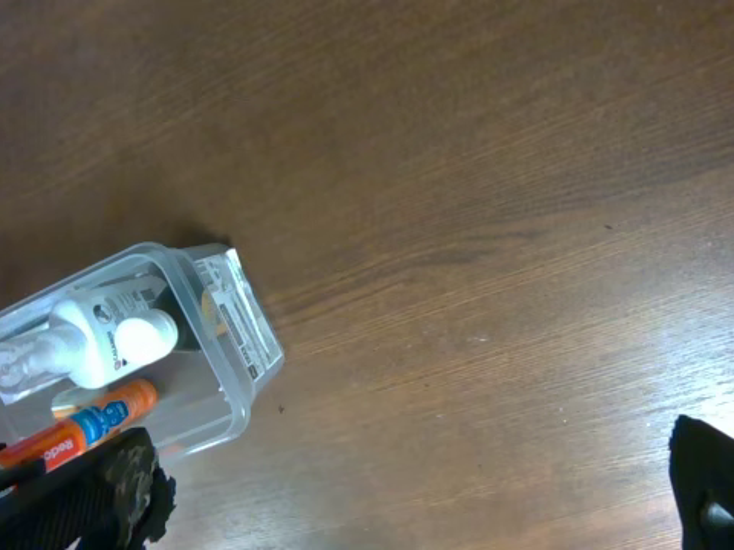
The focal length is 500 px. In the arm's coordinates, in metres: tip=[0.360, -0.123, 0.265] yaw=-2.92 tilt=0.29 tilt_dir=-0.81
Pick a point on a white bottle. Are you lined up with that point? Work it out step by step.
White bottle: pixel (77, 350)
Spot straight below the gripper: (453, 255)
Error right in the picture ≈ -0.223 m
Error up in the picture ≈ -0.050 m
Picture right, in the arm's axes = (cos(yaw), sin(yaw)) = (cos(-2.92), sin(-2.92)) = (-0.976, -0.220)
Picture up, in the arm's axes = (-sin(yaw), cos(yaw)) = (0.220, -0.976)
Move = error right × picture right + error up × picture up = -0.223 × (-0.976, -0.220) + (-0.050) × (0.220, -0.976) = (0.207, 0.098) m
Target = tip + move = (0.360, -0.123) + (0.207, 0.098) = (0.567, -0.025) m
Distance to move = √(0.207² + 0.098²) = 0.229 m
Lined up (within 0.02 m)? 0.229 ≥ 0.02, so no
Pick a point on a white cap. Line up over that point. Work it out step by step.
White cap: pixel (147, 333)
Spot straight below the gripper: (453, 255)
Error right in the picture ≈ -0.170 m
Error up in the picture ≈ -0.035 m
Picture right, in the arm's axes = (cos(yaw), sin(yaw)) = (cos(-2.92), sin(-2.92)) = (-0.976, -0.220)
Picture up, in the arm's axes = (-sin(yaw), cos(yaw)) = (0.220, -0.976)
Move = error right × picture right + error up × picture up = -0.170 × (-0.976, -0.220) + (-0.035) × (0.220, -0.976) = (0.158, 0.072) m
Target = tip + move = (0.360, -0.123) + (0.158, 0.072) = (0.518, -0.051) m
Distance to move = √(0.158² + 0.072²) = 0.174 m
Lined up already (within 0.02 m)? 0.174 ≥ 0.02, so no
